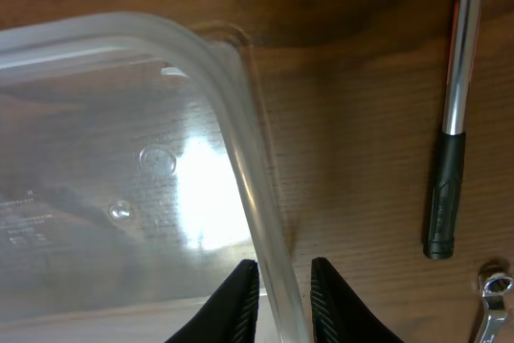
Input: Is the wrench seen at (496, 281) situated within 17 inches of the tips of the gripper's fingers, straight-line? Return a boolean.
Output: True
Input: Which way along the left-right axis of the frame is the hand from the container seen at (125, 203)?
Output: Right.
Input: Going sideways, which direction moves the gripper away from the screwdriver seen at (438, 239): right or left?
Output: Left.
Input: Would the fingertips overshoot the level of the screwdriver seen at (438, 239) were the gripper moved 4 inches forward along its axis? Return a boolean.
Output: True
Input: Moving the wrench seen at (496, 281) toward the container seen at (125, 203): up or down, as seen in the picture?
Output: Up.
